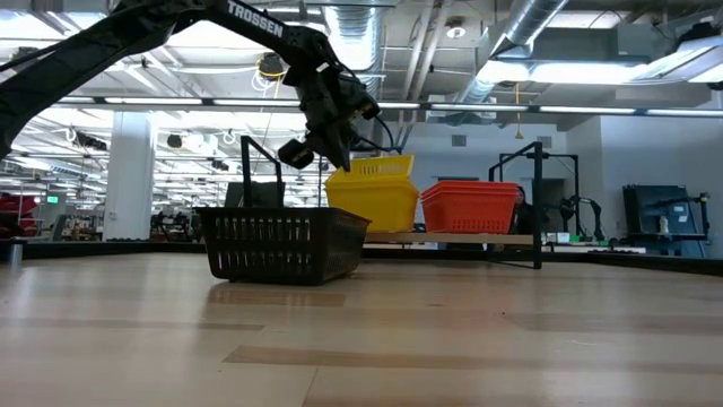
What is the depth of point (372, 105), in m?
0.586
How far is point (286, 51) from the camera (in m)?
0.631
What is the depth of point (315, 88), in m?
0.629
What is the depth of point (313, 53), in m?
0.636
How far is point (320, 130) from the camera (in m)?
0.612
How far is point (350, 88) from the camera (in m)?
0.685
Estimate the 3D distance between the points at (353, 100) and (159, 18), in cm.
27.9
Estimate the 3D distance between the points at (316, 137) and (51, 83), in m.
0.334
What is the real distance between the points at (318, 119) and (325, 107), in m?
0.022
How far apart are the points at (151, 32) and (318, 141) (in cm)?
26.4
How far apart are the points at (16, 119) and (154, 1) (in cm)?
21.4
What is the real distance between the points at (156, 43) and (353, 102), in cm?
29.3
